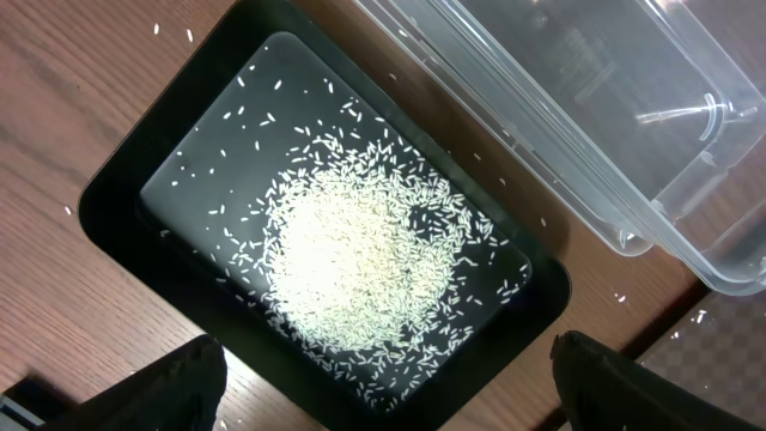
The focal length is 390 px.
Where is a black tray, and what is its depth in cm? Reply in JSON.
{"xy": [123, 223], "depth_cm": 26.2}
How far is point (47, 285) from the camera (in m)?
0.284
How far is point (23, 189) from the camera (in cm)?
27.1
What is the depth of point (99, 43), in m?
0.254
